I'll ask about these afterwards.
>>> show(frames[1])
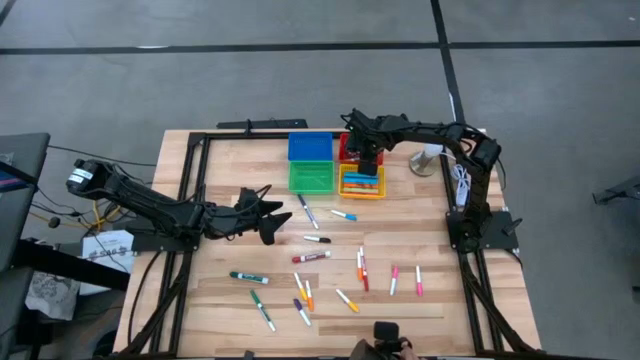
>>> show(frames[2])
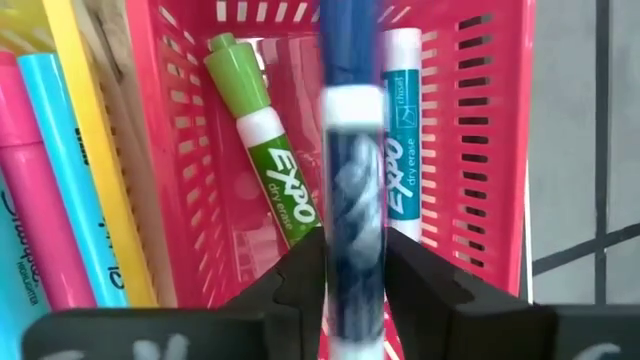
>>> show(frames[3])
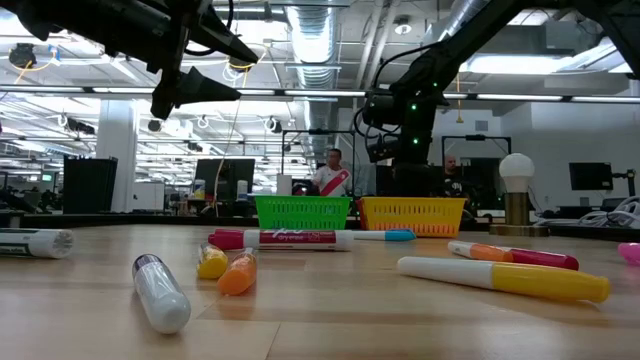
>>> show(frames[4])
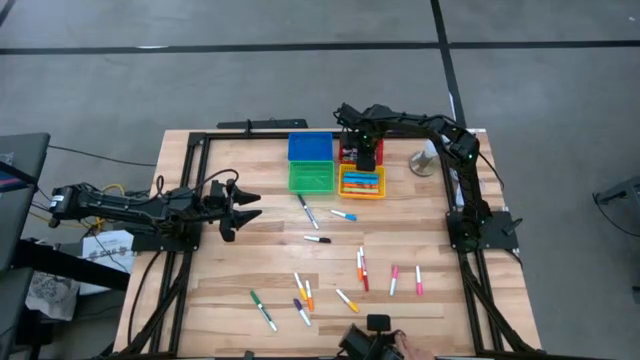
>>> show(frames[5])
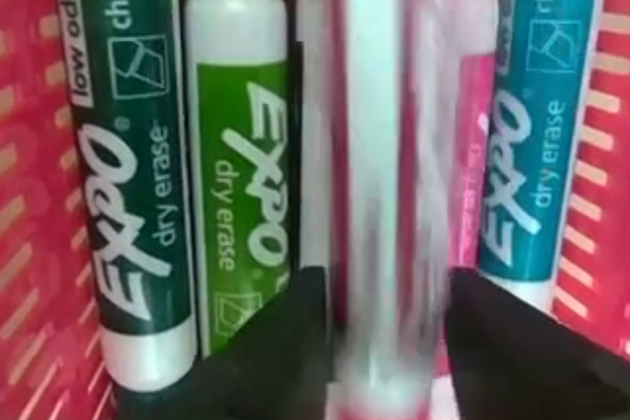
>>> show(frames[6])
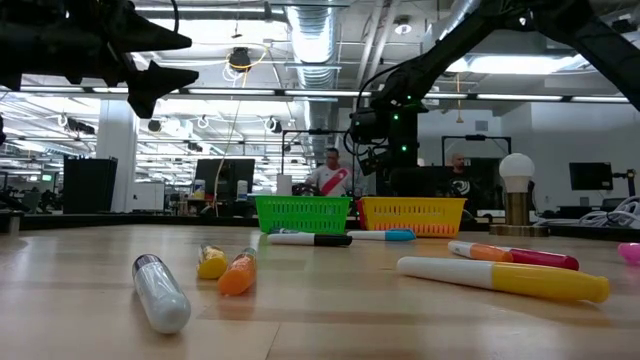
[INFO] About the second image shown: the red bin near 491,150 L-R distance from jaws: 0.05 m right
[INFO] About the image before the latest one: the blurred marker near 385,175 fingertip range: 0.02 m
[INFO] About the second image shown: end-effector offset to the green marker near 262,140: 0.03 m left; 0.03 m up; 0.02 m forward
